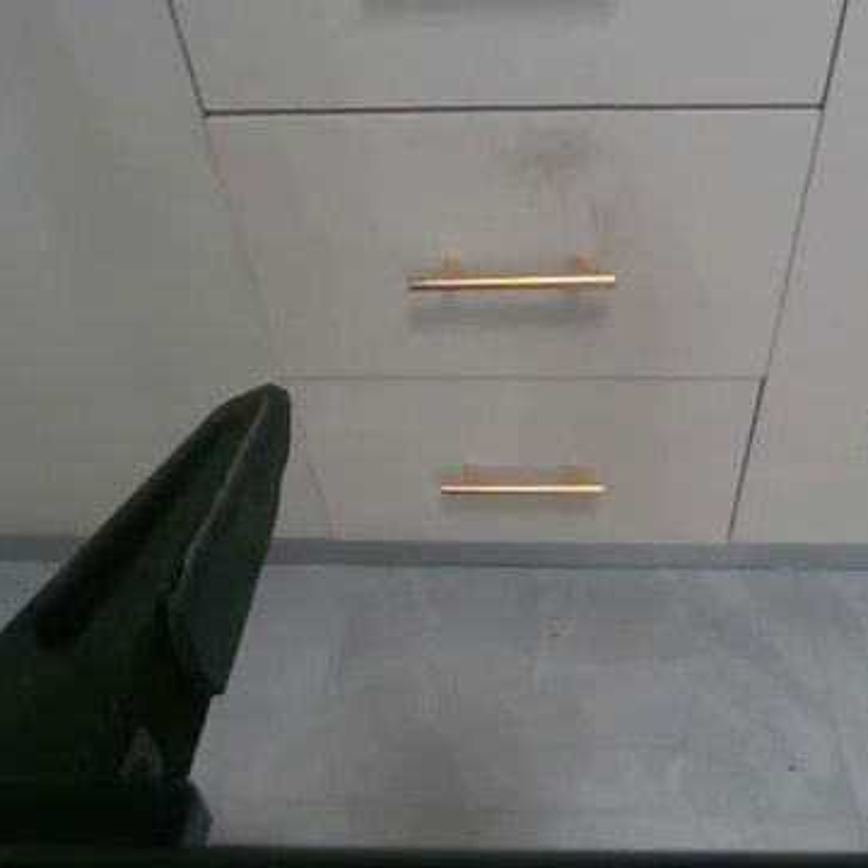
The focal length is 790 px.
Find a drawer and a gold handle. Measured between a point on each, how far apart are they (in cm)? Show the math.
Drawer: at (659, 194), depth ≈ 55.5 cm
Gold handle: at (582, 278), depth ≈ 58.5 cm
Offset across the image ≈ 7.5 cm
Depth offset = 58.5 - 55.5 = 3.0 cm
Total distance = sqrt(offset across the image^2 + depth offset^2) = sqrt(7.5^2 + 3.0^2) = 8.1 cm
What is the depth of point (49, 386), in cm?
68.1
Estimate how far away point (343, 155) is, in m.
0.53
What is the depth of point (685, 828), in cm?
70.2
